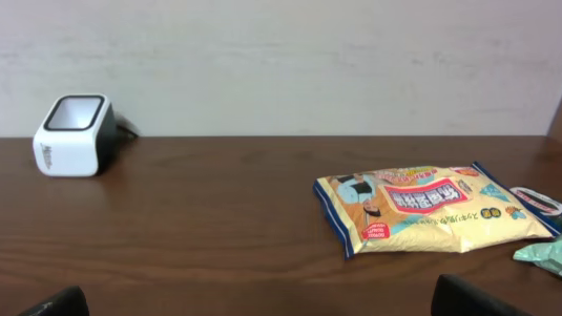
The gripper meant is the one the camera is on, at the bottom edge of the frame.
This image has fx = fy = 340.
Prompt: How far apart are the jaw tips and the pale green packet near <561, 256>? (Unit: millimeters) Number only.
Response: 368

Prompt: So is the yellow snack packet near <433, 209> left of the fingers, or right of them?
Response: right

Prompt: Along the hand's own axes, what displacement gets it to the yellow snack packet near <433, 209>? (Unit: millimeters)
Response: 194 to the right, 101 down and 251 forward

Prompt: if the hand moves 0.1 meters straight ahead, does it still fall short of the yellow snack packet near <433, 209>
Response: Yep.

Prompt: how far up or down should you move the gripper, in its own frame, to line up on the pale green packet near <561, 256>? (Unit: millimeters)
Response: 120 down

